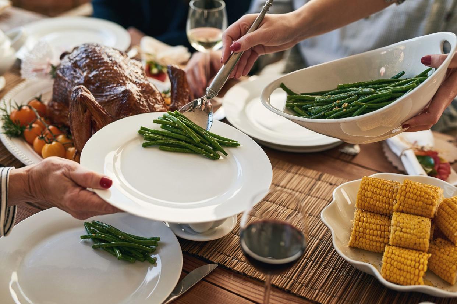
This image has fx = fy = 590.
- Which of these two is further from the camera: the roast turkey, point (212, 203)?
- The roast turkey is the more distant one.
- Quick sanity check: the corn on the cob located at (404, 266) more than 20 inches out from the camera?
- Yes.
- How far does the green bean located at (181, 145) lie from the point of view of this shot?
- 35.2 inches.
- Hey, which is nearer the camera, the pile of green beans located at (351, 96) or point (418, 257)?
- Point (418, 257), by the look of it.
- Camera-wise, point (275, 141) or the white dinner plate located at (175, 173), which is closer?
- The white dinner plate located at (175, 173) is closer to the camera.
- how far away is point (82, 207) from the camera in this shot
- I'd estimate 31.5 inches.
